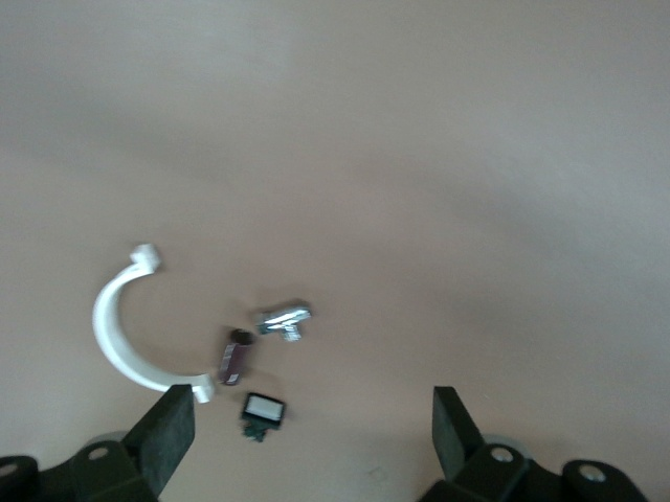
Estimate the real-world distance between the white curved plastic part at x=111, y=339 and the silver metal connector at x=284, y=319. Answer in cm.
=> The white curved plastic part at x=111, y=339 and the silver metal connector at x=284, y=319 sit about 20.4 cm from each other.
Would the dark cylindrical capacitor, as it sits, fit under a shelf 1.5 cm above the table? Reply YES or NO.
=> NO
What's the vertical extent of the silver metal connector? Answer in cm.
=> As it sits, the silver metal connector is 1.9 cm tall.
